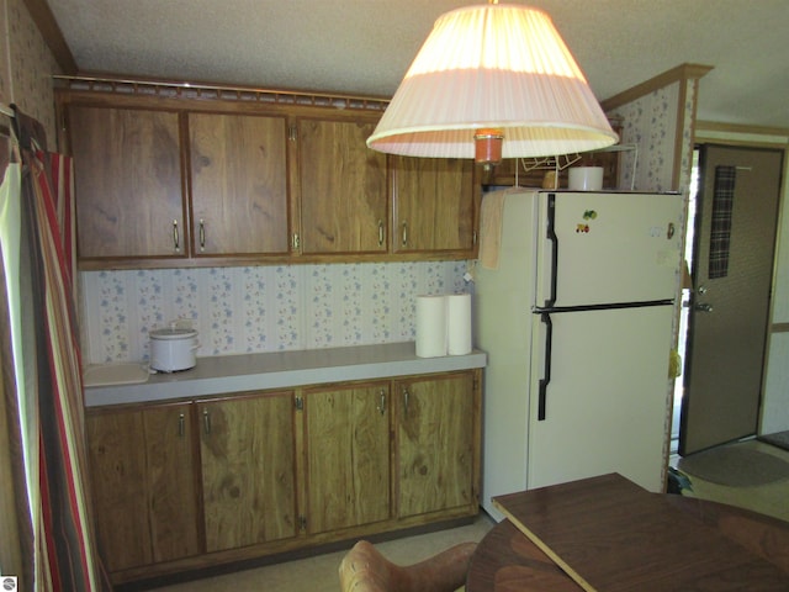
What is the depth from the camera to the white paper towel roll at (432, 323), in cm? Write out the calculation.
Opposite edges: (431, 295), (431, 357)
True size across the view: about 32.6 cm
Apparent size = 357 - 295 = 62 px
Focal length: about 520 px
Distance = focal length * true size / apparent size = 520 * 32.6 / 62 = 273.4 cm
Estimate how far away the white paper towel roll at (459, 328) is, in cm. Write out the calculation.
Opposite edges: (459, 294), (459, 355)
True size across the view: about 32.7 cm
Apparent size = 355 - 294 = 61 px
Distance = focal length * true size / apparent size = 520 * 32.7 / 61 = 278.8 cm
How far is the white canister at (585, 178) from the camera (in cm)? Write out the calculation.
Opposite edges: (567, 178), (603, 178)
True size across the view: about 18.2 cm
Apparent size = 603 - 567 = 36 px
Distance = focal length * true size / apparent size = 520 * 18.2 / 36 = 262.9 cm
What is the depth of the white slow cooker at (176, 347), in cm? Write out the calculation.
Opposite edges: (149, 348), (197, 348)
True size across the view: about 22.4 cm
Apparent size = 197 - 149 = 48 px
Distance = focal length * true size / apparent size = 520 * 22.4 / 48 = 242.7 cm
